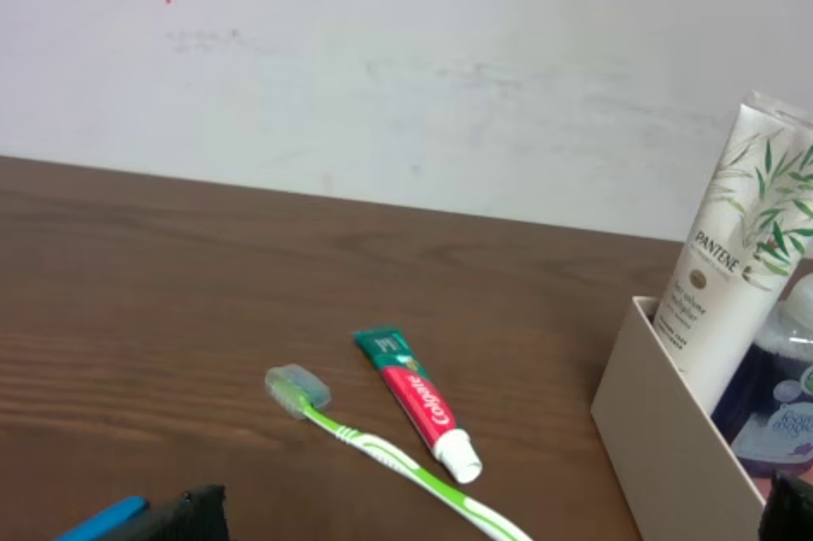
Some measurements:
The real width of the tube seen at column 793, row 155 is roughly 5.3cm.
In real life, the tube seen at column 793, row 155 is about 12.6cm long.
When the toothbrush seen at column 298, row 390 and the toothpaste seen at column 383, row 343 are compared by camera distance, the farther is the toothpaste.
